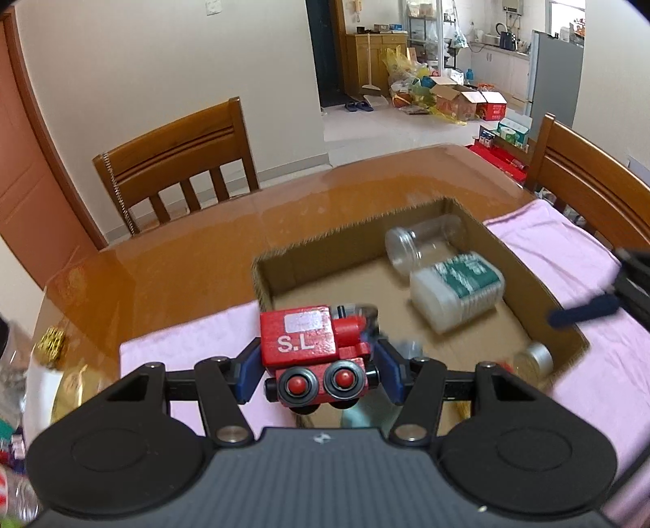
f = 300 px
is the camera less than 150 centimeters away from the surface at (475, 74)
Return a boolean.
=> False
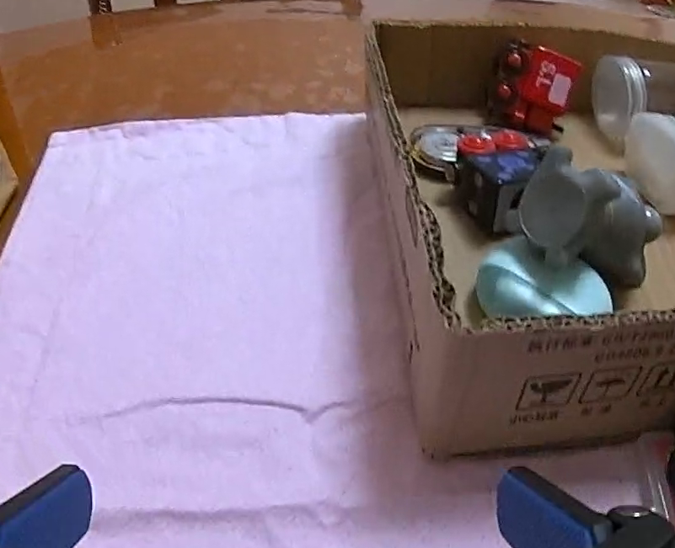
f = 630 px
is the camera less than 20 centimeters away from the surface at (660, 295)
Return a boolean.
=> False
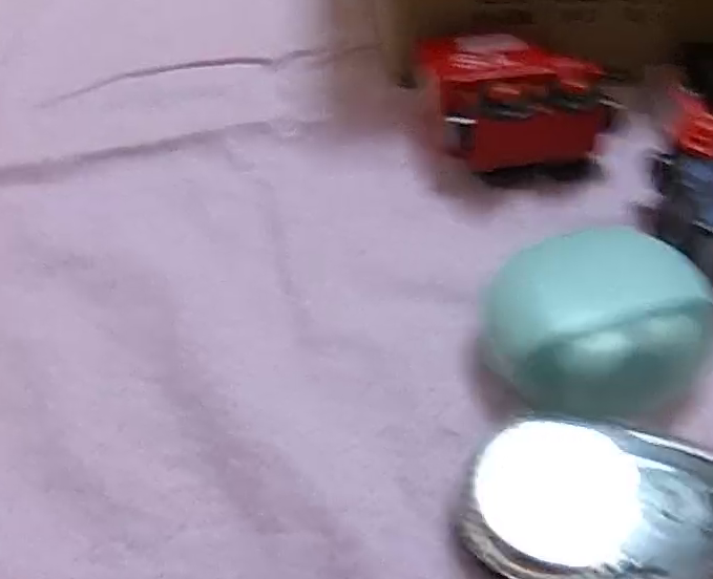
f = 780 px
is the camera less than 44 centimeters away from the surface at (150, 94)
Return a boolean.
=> True
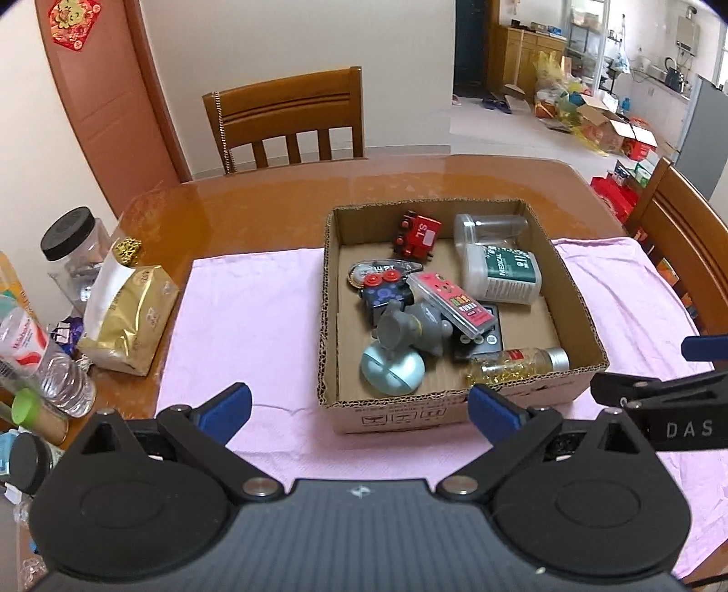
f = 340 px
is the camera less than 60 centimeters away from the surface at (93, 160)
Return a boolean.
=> False
